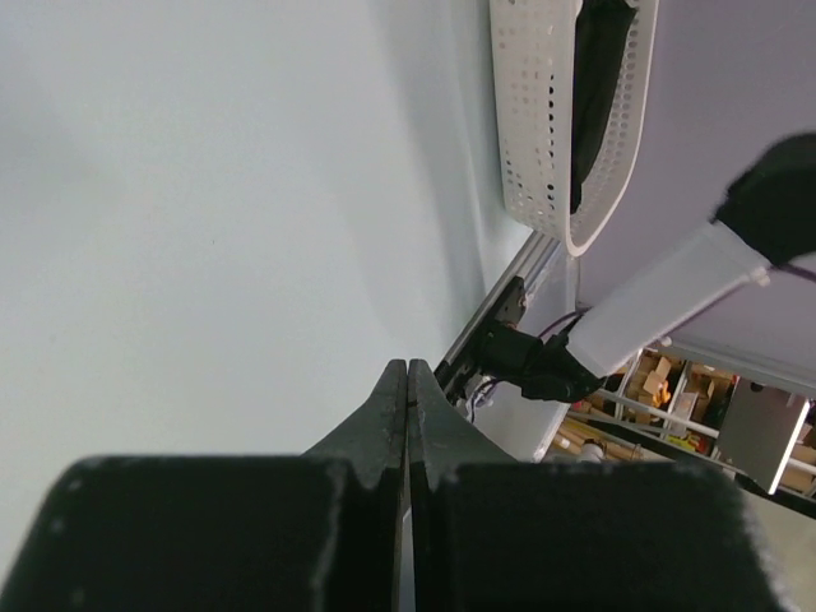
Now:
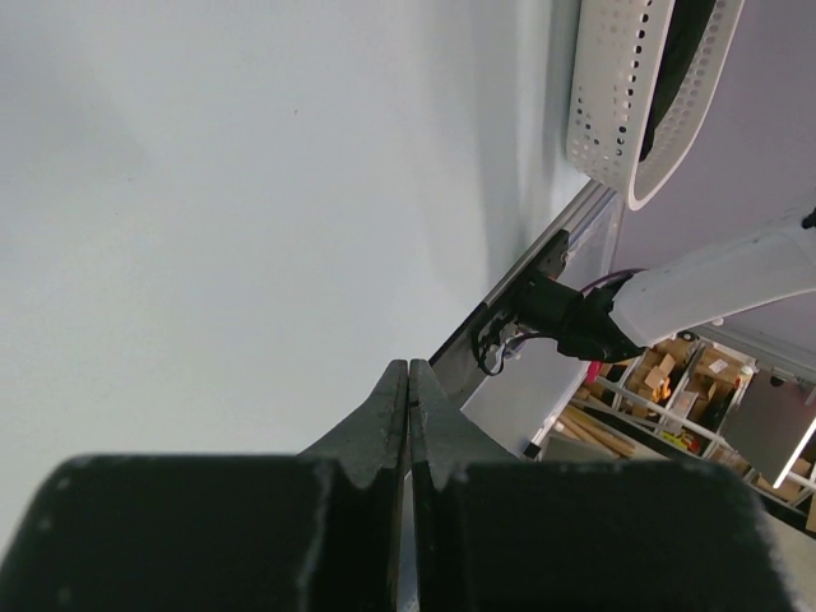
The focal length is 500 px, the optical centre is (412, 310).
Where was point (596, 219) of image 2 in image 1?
[550, 259]
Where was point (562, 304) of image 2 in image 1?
[522, 350]
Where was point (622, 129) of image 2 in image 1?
[550, 187]
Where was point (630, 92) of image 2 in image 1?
[551, 154]
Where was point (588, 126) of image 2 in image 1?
[520, 185]
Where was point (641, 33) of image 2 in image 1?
[551, 103]
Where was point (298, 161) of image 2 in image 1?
[226, 280]
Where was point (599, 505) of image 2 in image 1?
on the gripper
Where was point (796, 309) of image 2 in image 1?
[756, 320]
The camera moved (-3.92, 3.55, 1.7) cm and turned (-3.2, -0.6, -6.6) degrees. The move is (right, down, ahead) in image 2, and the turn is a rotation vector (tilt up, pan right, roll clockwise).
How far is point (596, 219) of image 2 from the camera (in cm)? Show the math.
In image 1: (550, 259)
Lens distortion: small
Without the rotation = (550, 259) rotated by (3.2, 0.6, 6.6) degrees = (563, 247)
Shift in x = 563 - 596 = -33 px
Pixels from centre = 563 - 412 = 151 px
Depth = (focal length * move right - pixels from centre * move ahead) / shift = (500 * (-3.92) - 151 * 1.7) / (-33) = (-1960 - 256.7) / (-33) = -2216.7 / (-33) = 67.2 cm
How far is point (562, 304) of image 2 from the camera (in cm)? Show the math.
In image 1: (522, 350)
Lens distortion: small
Without the rotation = (522, 350) rotated by (3.2, 0.6, 6.6) degrees = (523, 335)
Shift in x = 523 - 562 = -39 px
Pixels from centre = 523 - 412 = 111 px
Depth = (focal length * move right - pixels from centre * move ahead) / shift = (500 * (-3.92) - 111 * 1.7) / (-39) = (-1960 - 188.7) / (-39) = -2148.7 / (-39) = 55.1 cm
